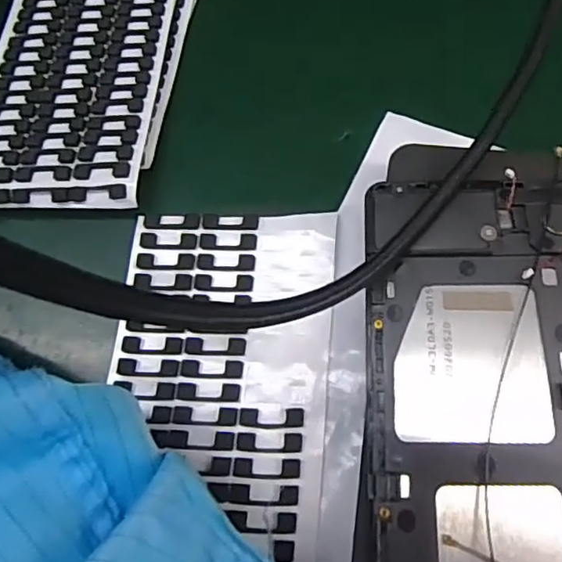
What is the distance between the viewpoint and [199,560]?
0.135m

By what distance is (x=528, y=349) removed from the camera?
159mm

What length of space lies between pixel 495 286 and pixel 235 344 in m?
0.084

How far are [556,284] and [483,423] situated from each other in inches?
1.78

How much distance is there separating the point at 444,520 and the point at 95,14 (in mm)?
224

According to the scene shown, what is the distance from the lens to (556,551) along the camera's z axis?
0.147 m

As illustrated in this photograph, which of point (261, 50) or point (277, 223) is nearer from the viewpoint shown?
point (277, 223)

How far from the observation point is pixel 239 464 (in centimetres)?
18.7

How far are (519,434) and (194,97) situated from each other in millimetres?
168

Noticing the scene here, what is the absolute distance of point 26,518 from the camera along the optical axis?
0.143m

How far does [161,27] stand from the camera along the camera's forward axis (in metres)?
0.228

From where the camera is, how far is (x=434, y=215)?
167 millimetres

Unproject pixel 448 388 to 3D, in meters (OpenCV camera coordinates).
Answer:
(0.047, 0.028, 0.161)

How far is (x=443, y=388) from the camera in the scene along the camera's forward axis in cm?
16.1

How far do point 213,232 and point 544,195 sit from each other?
0.363 ft

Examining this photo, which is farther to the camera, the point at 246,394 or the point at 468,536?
the point at 246,394

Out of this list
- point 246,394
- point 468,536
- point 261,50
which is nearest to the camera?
point 468,536

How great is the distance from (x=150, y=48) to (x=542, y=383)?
186 mm

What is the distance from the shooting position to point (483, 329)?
163 mm

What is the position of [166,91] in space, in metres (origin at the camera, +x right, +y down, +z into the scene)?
(-0.044, -0.077, 0.226)

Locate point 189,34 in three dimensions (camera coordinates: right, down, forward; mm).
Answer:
(-38, -106, 235)

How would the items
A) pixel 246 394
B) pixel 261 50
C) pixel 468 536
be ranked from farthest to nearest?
pixel 261 50 → pixel 246 394 → pixel 468 536
